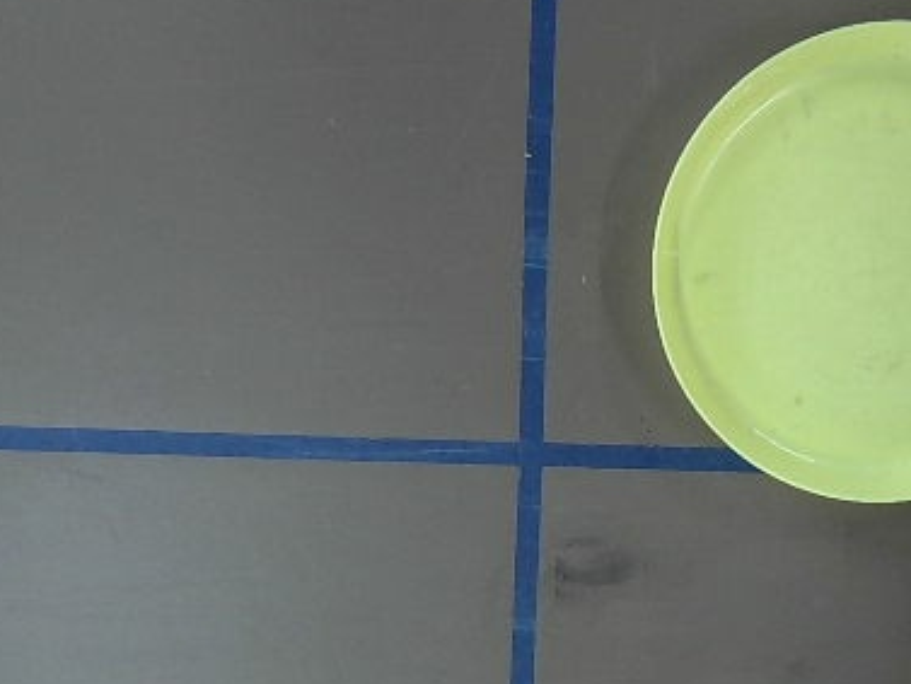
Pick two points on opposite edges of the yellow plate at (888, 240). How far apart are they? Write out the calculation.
True span ≈ 18.5 cm
Edge pixels: (888, 22), (888, 499)
Span in the image = 499 - 22 = 477 px
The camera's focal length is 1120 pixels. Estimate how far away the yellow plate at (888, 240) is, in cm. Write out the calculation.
Distance = focal length × true span / span in the image = 1120 × 18.5 / 477 = 43.4 cm
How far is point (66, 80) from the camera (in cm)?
44.5
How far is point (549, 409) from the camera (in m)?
0.464
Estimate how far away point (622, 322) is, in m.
0.459
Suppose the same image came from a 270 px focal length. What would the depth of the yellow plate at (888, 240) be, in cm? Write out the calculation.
Distance = focal length × true span / span in the image = 270 × 18.5 / 477 = 10.5 cm
